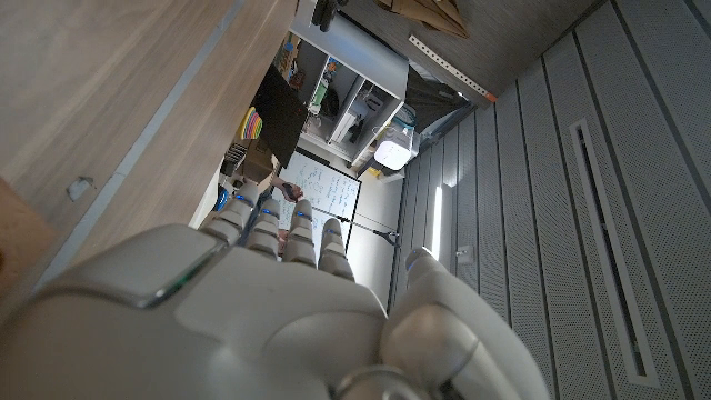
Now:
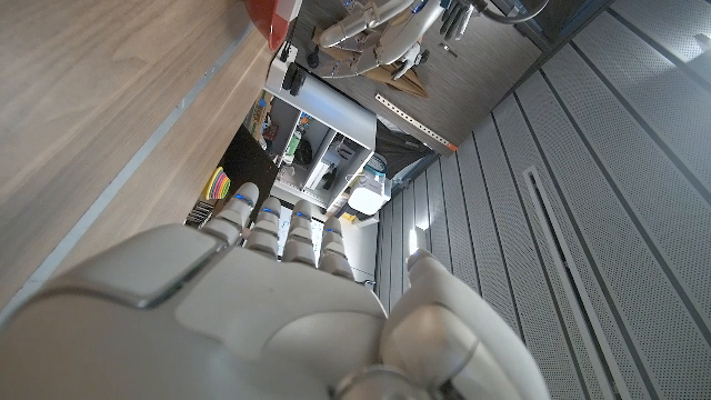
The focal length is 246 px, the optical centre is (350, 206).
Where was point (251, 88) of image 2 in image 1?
[281, 22]
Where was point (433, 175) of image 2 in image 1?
[467, 129]
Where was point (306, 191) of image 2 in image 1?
[331, 144]
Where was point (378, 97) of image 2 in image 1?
[412, 38]
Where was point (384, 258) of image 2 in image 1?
[408, 215]
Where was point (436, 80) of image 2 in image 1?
[480, 17]
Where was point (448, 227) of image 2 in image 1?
[477, 185]
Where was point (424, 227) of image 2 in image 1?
[452, 184]
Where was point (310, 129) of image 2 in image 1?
[337, 76]
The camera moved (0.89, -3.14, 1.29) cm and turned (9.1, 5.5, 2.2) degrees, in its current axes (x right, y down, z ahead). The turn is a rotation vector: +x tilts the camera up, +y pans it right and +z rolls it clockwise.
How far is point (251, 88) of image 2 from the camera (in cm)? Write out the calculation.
Match in image 1: (281, 22)
Lens distortion: small, but non-square pixels can throw off triangulation
Depth ~ 59.6 cm
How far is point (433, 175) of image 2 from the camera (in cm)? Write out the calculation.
Match in image 1: (467, 129)
Lens distortion: small
Without the rotation = (467, 129) rotated by (-9.1, -5.5, -2.2) degrees = (434, 169)
Shift in y = 169 - 175 = -6 px, too small to triangulate
Depth ~ 255.5 cm
